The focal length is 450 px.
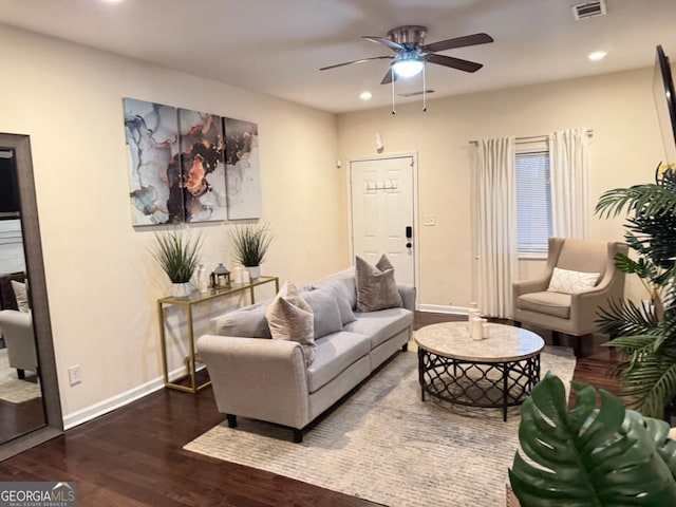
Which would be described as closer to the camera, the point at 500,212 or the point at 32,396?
the point at 32,396

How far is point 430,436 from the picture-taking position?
284 centimetres

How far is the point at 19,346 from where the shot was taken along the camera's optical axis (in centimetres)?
300

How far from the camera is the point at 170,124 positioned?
12.9 ft

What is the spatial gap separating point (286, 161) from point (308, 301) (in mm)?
2578

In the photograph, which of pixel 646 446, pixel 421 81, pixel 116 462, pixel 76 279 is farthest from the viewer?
pixel 421 81

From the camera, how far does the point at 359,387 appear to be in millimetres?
3625

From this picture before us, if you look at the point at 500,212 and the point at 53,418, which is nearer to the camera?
the point at 53,418

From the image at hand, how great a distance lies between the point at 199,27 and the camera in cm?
308

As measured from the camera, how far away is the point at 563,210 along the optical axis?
16.9ft

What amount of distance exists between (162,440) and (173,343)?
3.94 feet

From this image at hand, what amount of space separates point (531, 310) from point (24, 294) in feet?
14.1

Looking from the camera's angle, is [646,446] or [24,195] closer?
[646,446]

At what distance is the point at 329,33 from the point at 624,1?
1.96m

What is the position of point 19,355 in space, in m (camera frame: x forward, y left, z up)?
(3.00, 2.11, -0.68)

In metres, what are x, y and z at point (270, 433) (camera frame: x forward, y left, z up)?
(2.96, 0.44, -1.18)

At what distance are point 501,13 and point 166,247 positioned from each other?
3.14 meters

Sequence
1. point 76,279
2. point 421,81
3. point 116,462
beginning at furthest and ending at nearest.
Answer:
point 421,81
point 76,279
point 116,462

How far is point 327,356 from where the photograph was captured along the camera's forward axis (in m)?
3.07

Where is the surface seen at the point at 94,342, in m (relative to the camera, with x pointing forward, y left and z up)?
(3.37, 1.82, -0.67)

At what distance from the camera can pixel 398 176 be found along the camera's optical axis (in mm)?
6160

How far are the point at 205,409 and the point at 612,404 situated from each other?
3197mm

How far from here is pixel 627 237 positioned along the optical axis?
2600 millimetres
